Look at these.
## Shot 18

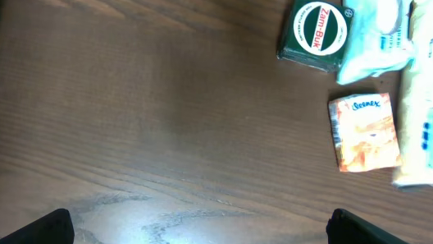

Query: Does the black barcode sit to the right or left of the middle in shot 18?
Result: Right
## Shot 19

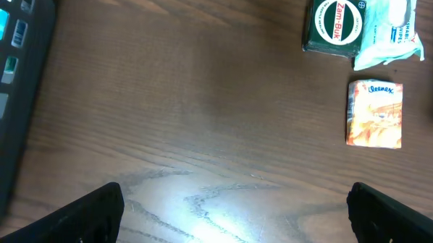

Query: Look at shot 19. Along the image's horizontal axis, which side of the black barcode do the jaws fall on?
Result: Right
